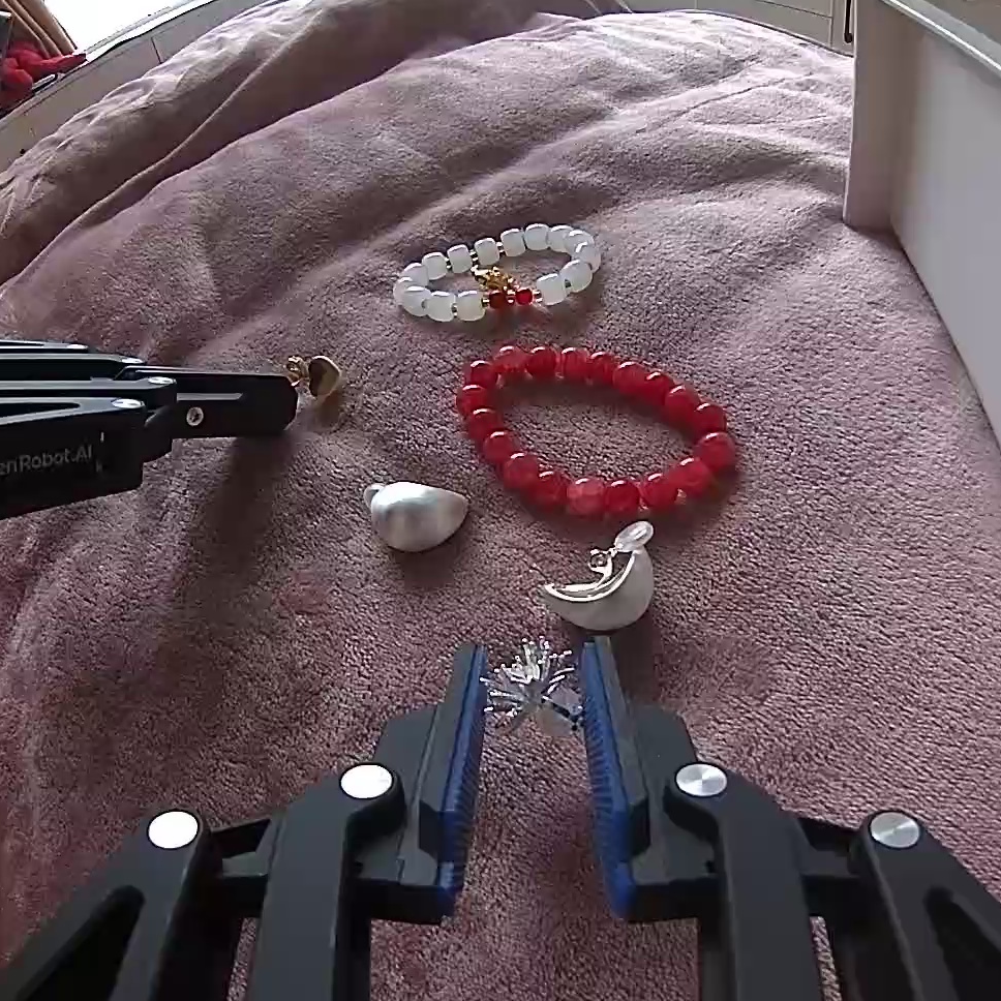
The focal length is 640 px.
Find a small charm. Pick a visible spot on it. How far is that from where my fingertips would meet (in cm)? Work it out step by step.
Where the fingertips would meet: at (542, 672), depth ≈ 12.9 cm
Small charm: at (614, 601), depth ≈ 13.7 cm
Forward = object depth - fingertip depth = 13.7 - 12.9 = 0.8 cm
Right of the fingertips ≈ 1.6 cm
Down from the fingertips ≈ -1.4 cm
Total distance = √(forward² + right² + down²) = √(0.8² + 1.6² + (-1.4)²) = 2.3 cm
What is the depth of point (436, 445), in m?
0.177
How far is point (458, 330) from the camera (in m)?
0.202
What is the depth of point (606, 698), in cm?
10.0
